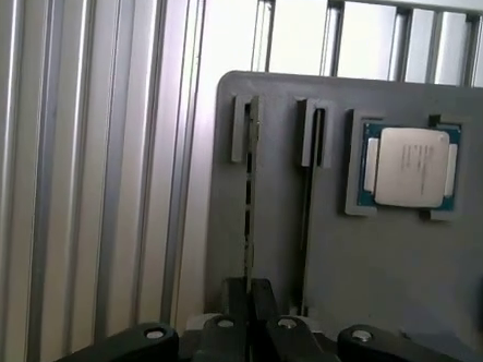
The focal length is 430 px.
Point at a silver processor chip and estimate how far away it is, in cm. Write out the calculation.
Location: (413, 154)
Opposite edges: (408, 206), (416, 129)
Span in the image = sqrt((416 - 408)^2 + (206 - 129)^2) = 77 px
Physical span: about 4.1 cm
Distance = focal length * physical span / span in the image = 430 * 4.1 / 77 = 22.9 cm
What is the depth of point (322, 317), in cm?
24.7
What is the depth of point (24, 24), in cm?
24.4
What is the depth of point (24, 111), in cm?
24.7
